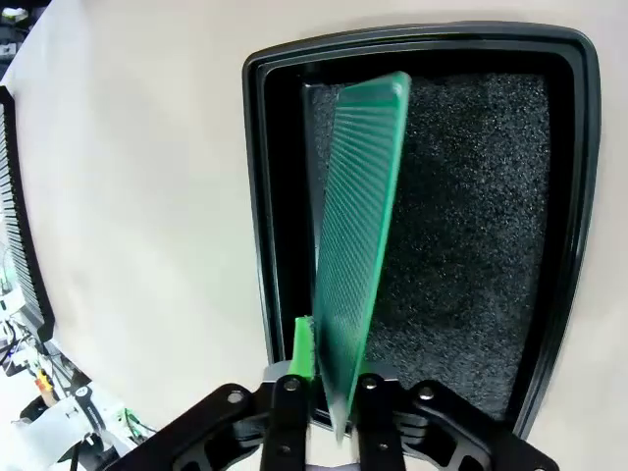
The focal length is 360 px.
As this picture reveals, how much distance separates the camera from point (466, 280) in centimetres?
13.8

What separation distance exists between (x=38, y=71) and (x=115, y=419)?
80.1 cm

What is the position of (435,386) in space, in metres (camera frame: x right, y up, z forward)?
(0.037, -0.044, 0.098)

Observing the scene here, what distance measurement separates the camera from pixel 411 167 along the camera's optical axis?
0.454 ft

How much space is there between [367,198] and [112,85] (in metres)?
0.27

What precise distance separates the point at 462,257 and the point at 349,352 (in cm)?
6.9

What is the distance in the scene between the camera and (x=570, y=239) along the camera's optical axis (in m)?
0.10

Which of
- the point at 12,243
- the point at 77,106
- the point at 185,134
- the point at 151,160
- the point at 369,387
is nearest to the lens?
the point at 369,387

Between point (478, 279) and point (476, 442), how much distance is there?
75 millimetres

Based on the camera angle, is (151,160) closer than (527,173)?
No

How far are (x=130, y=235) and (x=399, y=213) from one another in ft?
0.78

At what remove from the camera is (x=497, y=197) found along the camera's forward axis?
12.3cm

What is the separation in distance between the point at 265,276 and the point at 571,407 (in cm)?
17.1

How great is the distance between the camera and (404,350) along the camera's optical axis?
163 mm

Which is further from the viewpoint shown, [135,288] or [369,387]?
[135,288]

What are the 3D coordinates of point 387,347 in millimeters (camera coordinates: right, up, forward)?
(36, -53, 168)

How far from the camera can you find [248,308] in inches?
8.79

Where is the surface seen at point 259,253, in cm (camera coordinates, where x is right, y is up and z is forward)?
(-2.6, -0.5, 16.4)

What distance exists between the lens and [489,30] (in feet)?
0.30

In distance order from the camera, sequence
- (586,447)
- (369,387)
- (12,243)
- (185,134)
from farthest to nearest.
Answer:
(12,243)
(185,134)
(586,447)
(369,387)

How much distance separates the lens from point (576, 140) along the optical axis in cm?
8.7

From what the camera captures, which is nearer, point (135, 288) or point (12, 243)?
point (135, 288)

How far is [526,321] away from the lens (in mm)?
127
